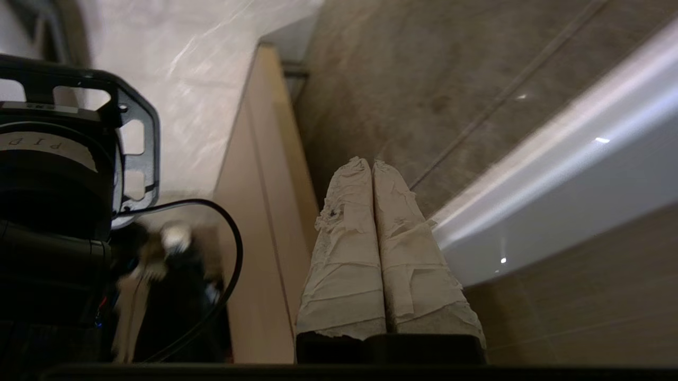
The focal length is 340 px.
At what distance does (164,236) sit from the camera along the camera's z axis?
1352mm
